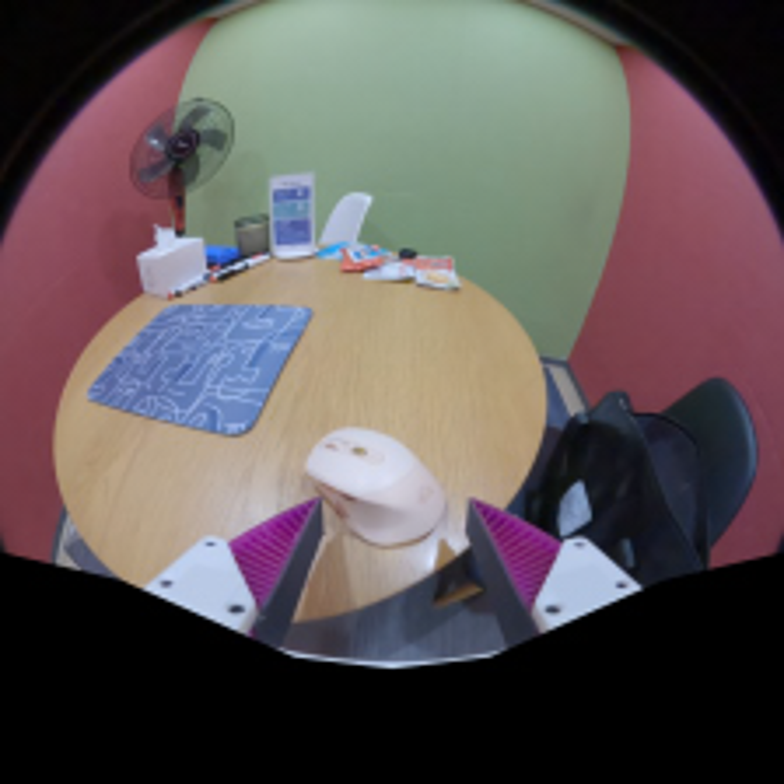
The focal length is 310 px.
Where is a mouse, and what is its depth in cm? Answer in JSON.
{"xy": [372, 481], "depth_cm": 19.8}
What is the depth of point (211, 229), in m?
1.245
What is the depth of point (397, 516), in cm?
19.4
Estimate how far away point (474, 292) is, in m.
0.556
